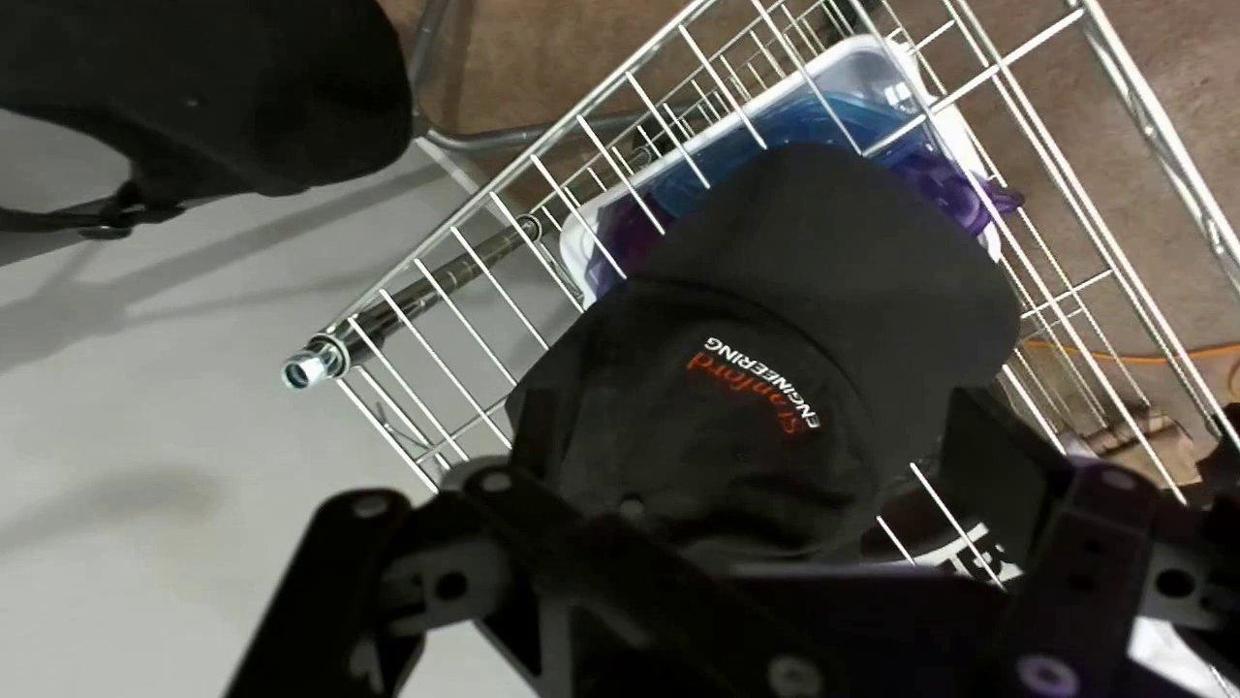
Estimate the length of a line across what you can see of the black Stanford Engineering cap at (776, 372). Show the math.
Actual size ≈ 15.2 cm
Edge pixels: (642, 267), (901, 470)
Size in the image = √((901 - 642)² + (470 - 267)²) = 329 px
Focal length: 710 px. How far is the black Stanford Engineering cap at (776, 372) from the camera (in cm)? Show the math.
Distance = focal length · actual size / size in the image = 710 · 15.2 / 329 = 32.8 cm
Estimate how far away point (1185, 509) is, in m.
0.12
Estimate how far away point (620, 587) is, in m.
0.09
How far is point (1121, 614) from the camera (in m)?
0.08
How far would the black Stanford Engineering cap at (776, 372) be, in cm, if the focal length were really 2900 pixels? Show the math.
Distance = focal length · actual size / size in the image = 2900 · 15.2 / 329 = 134.0 cm
